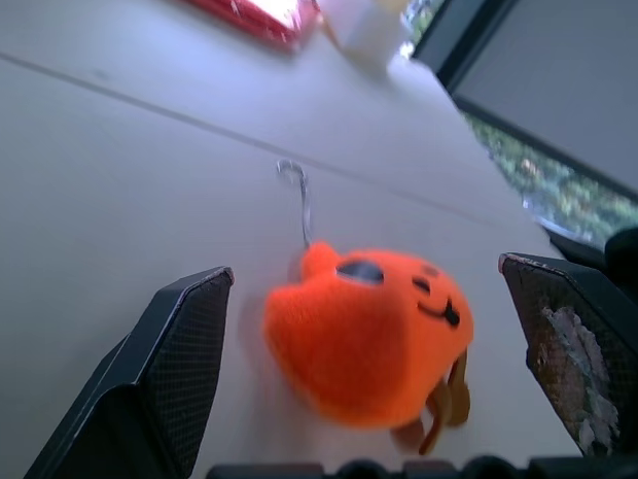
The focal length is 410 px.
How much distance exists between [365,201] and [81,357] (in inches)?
7.85

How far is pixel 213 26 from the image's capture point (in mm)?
347

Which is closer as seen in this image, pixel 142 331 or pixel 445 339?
pixel 142 331

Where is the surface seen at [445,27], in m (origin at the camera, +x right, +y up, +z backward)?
(0.249, 0.419, -0.801)

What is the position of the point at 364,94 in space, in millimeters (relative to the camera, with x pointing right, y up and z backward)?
(49, 157, -440)

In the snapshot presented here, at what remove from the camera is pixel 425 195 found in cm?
34.6

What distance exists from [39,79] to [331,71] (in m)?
0.295

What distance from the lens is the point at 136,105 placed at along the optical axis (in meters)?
0.217

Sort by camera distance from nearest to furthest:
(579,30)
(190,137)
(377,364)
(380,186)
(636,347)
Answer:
1. (636,347)
2. (377,364)
3. (190,137)
4. (380,186)
5. (579,30)

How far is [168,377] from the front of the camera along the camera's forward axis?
0.067m

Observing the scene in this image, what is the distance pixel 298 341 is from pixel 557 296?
82 mm

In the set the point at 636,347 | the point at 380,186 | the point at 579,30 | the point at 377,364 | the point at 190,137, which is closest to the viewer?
the point at 636,347

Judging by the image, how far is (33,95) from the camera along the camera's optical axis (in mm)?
183

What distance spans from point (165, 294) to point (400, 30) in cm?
52.5

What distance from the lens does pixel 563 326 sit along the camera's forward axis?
0.077 meters

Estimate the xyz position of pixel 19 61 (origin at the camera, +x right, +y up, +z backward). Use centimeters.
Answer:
(-14.5, 8.6, -19.3)

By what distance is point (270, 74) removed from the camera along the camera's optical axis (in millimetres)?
339

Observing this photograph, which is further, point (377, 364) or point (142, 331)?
point (377, 364)

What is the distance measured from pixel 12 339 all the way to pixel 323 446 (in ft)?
0.335

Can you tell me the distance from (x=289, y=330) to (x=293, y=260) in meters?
0.061

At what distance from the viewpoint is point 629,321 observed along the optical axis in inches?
2.56

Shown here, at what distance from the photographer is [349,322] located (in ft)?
0.448

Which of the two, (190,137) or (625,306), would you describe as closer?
(625,306)
